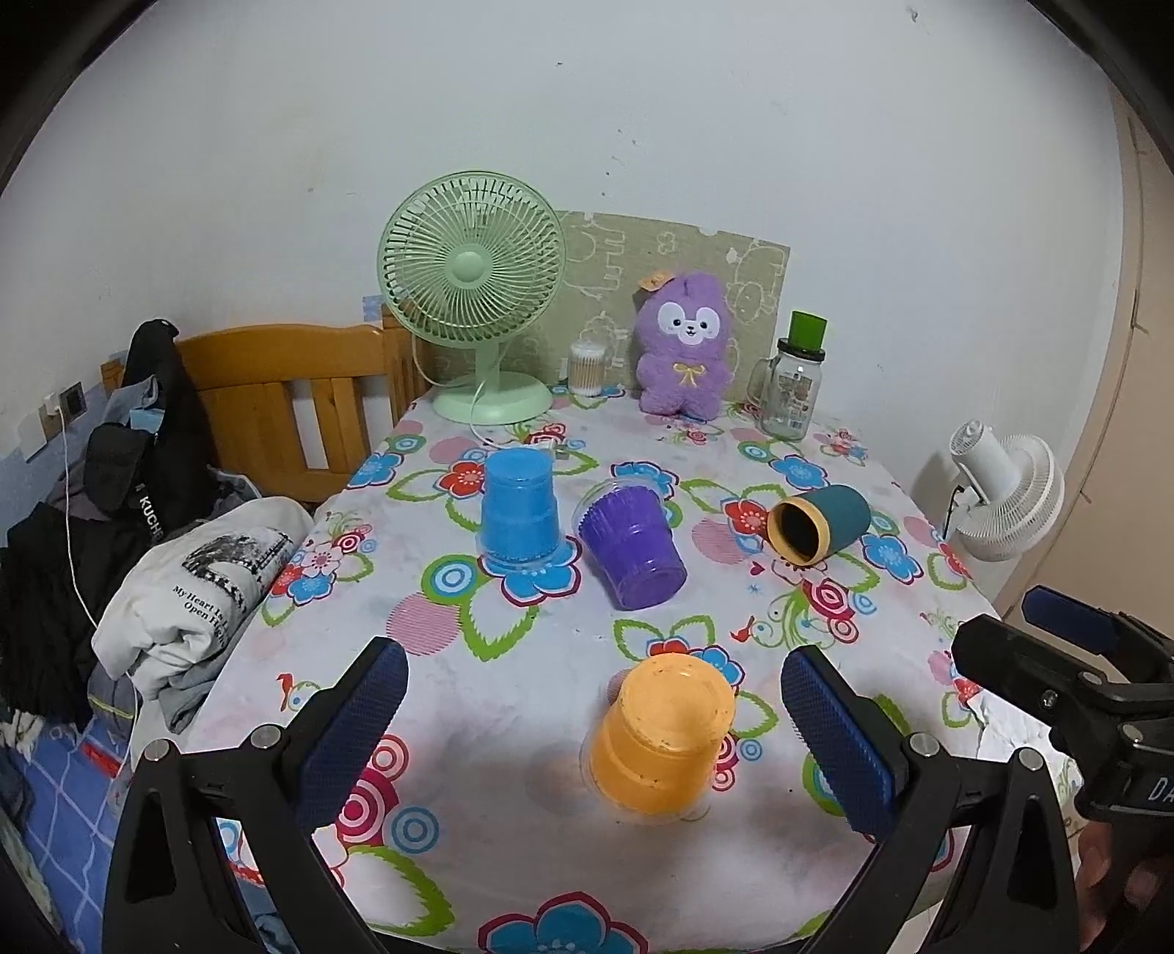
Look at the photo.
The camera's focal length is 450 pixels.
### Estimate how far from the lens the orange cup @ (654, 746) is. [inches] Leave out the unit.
6.6

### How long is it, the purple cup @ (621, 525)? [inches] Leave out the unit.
3.9

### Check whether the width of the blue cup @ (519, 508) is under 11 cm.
yes

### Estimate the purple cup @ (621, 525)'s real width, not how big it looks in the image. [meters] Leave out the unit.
0.061

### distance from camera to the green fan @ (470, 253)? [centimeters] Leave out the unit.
41.0

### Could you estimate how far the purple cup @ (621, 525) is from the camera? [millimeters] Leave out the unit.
321

